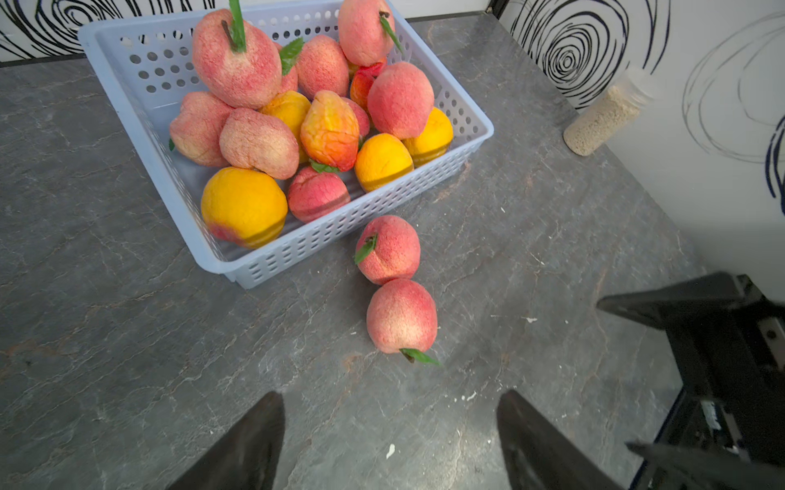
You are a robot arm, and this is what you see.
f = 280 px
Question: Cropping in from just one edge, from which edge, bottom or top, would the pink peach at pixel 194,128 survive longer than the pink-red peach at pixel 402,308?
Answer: bottom

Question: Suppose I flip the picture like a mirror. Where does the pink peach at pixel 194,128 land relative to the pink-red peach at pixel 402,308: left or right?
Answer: right

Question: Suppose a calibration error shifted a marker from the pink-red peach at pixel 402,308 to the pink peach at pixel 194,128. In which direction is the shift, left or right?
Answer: left

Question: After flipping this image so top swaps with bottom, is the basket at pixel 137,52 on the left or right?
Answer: left

